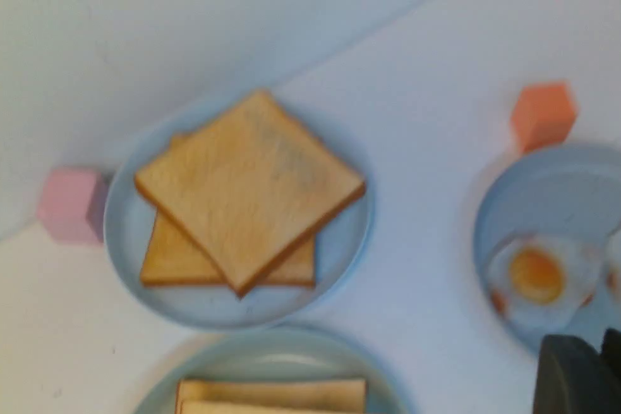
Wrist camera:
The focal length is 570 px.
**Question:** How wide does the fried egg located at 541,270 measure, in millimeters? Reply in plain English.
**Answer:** 77 mm, roughly.

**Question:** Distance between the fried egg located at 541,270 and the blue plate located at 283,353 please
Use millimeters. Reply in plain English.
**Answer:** approx 189 mm

